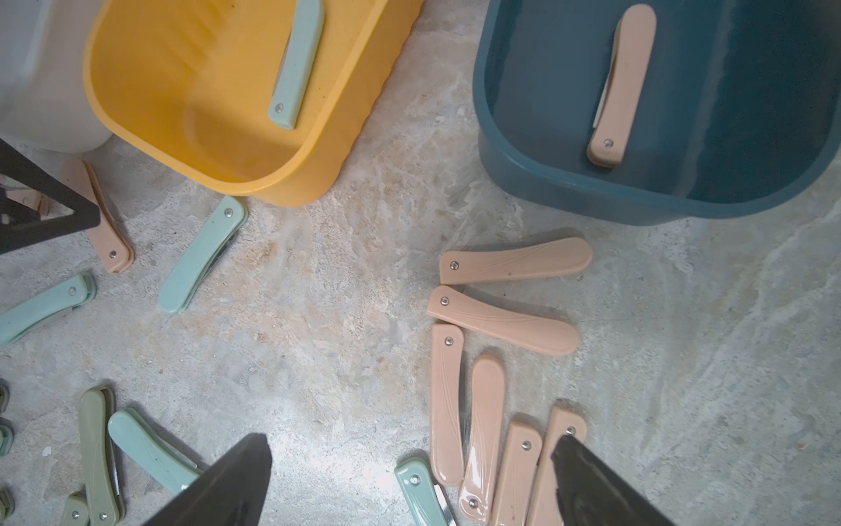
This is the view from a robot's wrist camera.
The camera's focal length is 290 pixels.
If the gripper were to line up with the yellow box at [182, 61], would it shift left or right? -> Left.
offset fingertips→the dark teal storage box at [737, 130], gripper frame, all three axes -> 0.193 m right, 0.082 m up, 0.131 m forward.
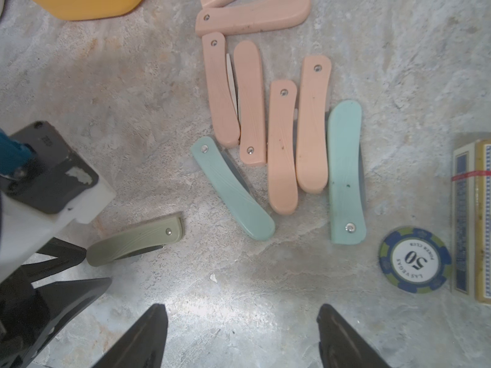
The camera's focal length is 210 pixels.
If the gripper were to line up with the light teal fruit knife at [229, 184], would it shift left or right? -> Left.
